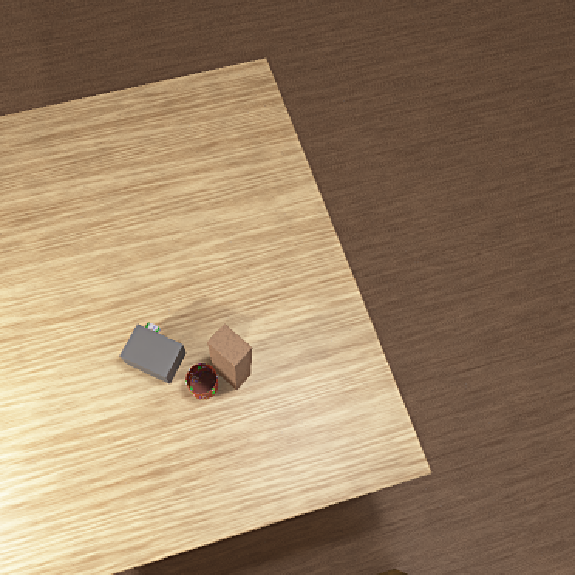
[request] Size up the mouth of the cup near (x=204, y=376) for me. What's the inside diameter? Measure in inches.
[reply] Approx. 2.2 inches
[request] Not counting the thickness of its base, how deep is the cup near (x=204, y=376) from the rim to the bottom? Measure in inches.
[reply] Approx. 2.3 inches
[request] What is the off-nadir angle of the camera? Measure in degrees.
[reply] Approx. 22°
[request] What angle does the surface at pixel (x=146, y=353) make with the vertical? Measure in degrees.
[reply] Approx. 90°
